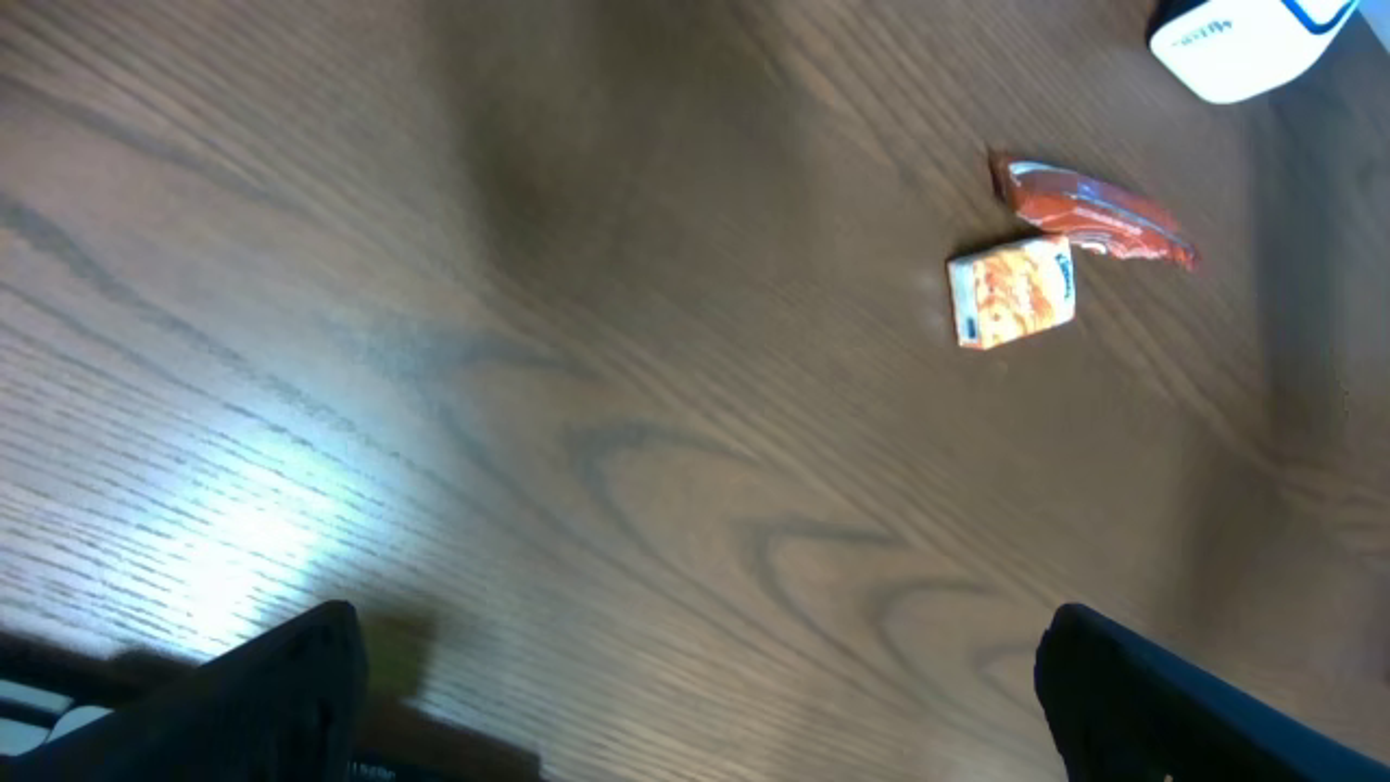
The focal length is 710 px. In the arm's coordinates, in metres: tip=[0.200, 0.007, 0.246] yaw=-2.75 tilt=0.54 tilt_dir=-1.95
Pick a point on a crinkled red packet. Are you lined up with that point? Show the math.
Crinkled red packet: pixel (1078, 207)
Where the gripper would land: (485, 422)
Offset right in the picture ≈ 0.345 m
Offset up in the picture ≈ 0.122 m
Picture right, in the arm's axes = (cos(yaw), sin(yaw)) = (cos(-2.75), sin(-2.75)) = (-0.924, -0.382)
Picture up, in the arm's axes = (-sin(yaw), cos(yaw)) = (0.382, -0.924)
Move = offset right * picture right + offset up * picture up = 0.345 * (-0.924, -0.382) + 0.122 * (0.382, -0.924) = (-0.272, -0.245) m
Target = tip + move = (0.200, 0.007) + (-0.272, -0.245) = (-0.072, -0.238) m
Distance to move = sqrt((-0.272)^2 + (-0.245)^2) = 0.366 m
Lined up (within 0.02 m)? 0.366 >= 0.02, so no
